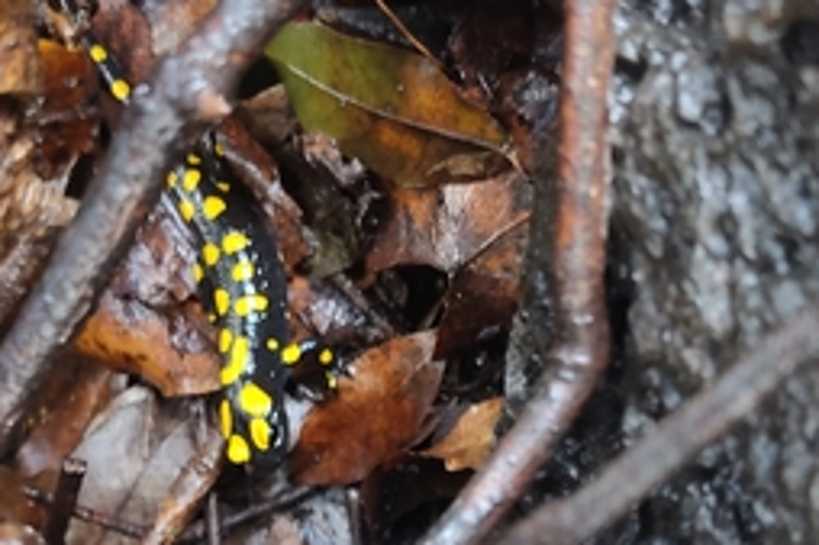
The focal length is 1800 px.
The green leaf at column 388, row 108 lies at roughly 25.7 inches from the camera.
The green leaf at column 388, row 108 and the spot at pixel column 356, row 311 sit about 3.3 inches from each other.
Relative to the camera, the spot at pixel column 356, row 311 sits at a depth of 27.3 inches.
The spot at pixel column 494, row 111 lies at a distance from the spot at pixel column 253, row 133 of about 4.0 inches.
